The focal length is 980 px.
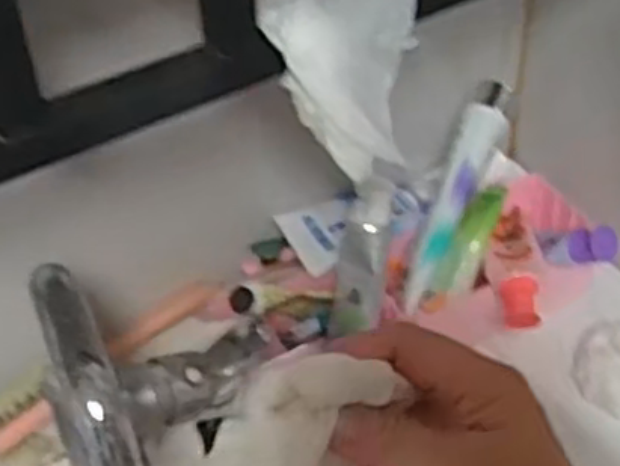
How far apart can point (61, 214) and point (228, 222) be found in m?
0.114

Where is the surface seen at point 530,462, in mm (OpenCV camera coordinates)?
(74, 78, 324)

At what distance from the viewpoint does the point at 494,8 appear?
0.710m

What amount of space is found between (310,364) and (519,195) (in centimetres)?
44.5

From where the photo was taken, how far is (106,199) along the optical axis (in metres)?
0.645

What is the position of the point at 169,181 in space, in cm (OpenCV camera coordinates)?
(-9.1, -3.3, 66.4)

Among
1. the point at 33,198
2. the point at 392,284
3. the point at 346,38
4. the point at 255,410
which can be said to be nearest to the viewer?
the point at 255,410

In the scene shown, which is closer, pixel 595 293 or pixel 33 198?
pixel 33 198

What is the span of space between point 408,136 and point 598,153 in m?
0.155

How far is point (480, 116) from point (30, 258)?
30.8 centimetres

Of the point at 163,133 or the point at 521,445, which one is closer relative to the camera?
the point at 521,445

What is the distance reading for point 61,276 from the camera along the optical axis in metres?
0.500

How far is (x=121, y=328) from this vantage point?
2.159 ft

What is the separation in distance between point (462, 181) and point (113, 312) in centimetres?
24.9

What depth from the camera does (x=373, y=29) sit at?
0.462 meters

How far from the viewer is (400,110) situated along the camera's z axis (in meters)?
0.747

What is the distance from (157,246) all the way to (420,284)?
17.8 centimetres

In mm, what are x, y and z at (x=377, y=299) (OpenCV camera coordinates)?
(46, 45, 658)

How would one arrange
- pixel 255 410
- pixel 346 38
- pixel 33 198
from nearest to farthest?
pixel 255 410 → pixel 346 38 → pixel 33 198

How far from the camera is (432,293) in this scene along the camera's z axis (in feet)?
2.191

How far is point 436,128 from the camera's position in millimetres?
743

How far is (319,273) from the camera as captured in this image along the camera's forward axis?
26.69 inches

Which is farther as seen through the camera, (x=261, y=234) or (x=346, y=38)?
(x=261, y=234)
